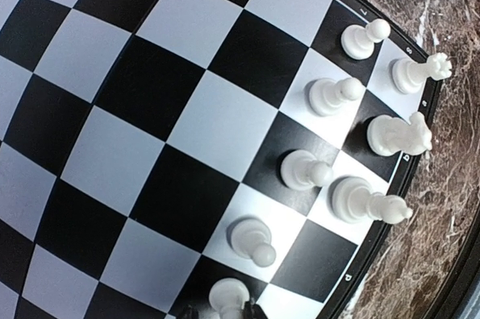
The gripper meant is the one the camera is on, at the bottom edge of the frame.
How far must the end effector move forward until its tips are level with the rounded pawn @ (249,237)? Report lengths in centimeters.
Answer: About 1.7 centimeters, forward only.
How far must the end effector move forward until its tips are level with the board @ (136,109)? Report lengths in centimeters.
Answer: About 3.6 centimeters, forward only.
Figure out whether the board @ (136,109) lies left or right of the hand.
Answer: Left, no doubt.
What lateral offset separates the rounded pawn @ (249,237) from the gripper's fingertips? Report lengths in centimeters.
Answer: Should be 1.0 centimeters to the right.
